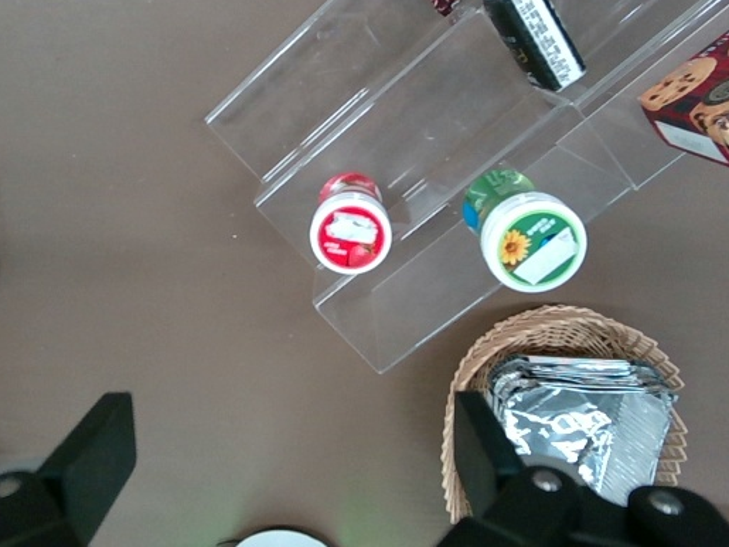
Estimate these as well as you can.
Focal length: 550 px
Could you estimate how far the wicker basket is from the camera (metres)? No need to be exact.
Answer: It's about 0.53 m away.
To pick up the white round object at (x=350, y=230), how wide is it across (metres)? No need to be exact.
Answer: The white round object at (x=350, y=230): about 0.05 m.
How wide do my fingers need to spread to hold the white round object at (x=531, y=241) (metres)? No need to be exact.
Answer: Somewhere near 0.05 m.
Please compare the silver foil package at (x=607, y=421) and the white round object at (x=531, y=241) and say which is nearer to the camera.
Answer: The white round object is closer.
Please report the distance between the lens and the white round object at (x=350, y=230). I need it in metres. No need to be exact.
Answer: 0.37 m.
